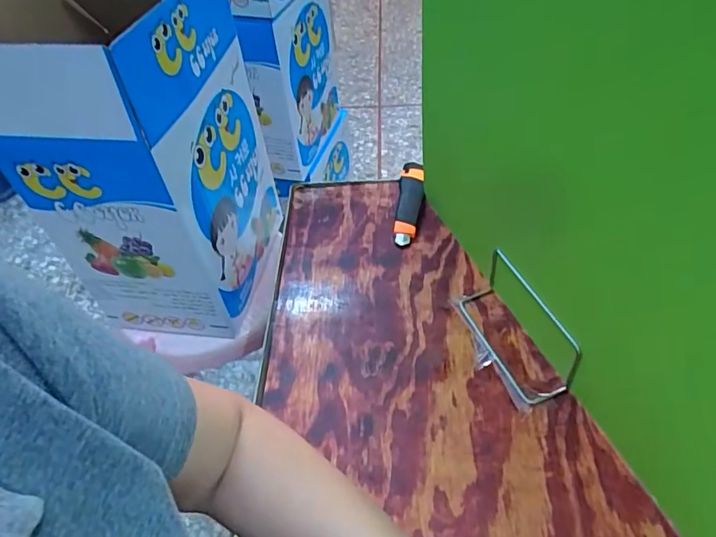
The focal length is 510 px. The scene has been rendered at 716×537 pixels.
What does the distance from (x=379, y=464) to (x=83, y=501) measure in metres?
0.32

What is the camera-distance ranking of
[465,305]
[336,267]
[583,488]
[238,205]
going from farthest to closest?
[238,205], [336,267], [465,305], [583,488]

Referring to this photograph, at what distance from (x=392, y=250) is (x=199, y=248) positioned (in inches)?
10.53

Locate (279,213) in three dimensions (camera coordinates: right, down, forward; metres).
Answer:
(-0.157, -0.111, 1.026)

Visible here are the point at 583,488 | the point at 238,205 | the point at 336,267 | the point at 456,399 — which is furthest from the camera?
the point at 238,205

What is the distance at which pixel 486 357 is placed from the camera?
55.3 cm

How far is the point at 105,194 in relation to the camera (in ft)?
2.12

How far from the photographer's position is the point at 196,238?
2.315 ft

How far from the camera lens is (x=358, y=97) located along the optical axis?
7.354 ft

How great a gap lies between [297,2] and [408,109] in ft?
3.73

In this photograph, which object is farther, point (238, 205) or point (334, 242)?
point (238, 205)

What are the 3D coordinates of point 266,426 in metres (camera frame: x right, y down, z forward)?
(-0.067, 0.117, 0.379)

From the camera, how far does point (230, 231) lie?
0.79 m

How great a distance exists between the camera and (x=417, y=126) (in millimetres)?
2004

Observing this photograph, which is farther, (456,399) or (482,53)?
(456,399)

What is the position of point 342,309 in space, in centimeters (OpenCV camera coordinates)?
(-1.8, 5.0, 61.9)

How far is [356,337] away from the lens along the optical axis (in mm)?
592

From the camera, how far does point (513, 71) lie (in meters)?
0.40

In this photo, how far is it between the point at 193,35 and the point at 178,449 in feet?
1.78

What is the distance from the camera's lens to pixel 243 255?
0.85 m

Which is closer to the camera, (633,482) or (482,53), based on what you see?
(482,53)

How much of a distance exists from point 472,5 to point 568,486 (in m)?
0.41

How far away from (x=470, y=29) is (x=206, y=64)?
473 mm
